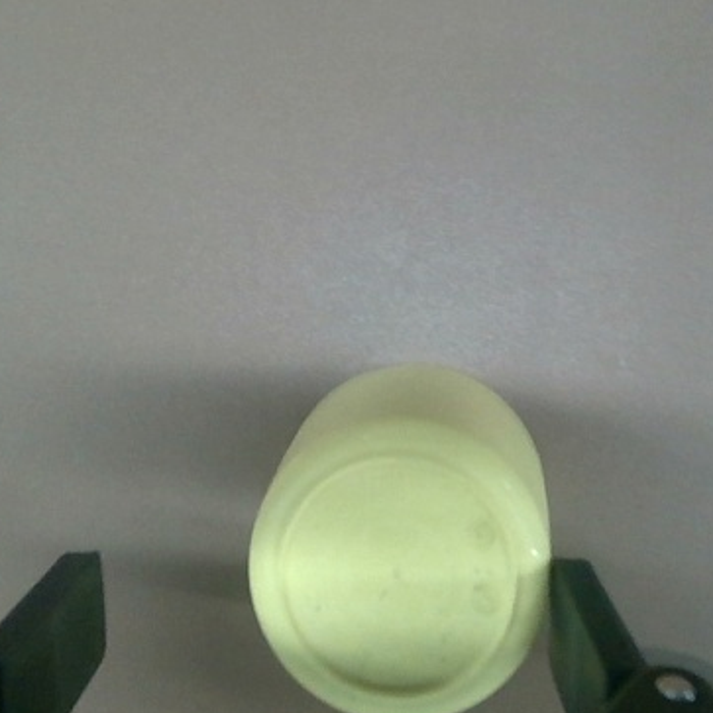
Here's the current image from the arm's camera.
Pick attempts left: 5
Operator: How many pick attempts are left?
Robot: 5 pick attempts
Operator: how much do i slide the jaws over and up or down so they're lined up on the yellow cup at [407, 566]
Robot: 15 mm to the right, 15 mm up
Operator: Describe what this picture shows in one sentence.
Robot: A pale yellow-green object that looks like an upside-down cup sits on a plain grey surface, between the dark fingers of a gripper.
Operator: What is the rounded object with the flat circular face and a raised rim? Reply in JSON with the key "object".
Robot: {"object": "upside-down cup"}
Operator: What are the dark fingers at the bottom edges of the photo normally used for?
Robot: They are used to grip and hold objects.
